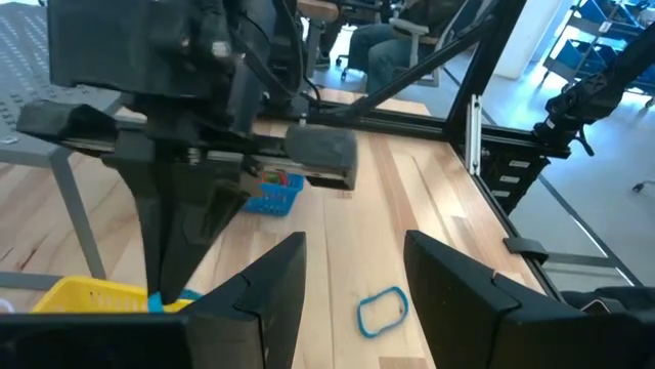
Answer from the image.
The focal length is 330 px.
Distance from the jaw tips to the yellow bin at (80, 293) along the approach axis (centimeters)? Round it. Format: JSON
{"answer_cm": 12}

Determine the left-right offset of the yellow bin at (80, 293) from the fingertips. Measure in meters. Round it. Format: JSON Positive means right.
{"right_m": -0.21}

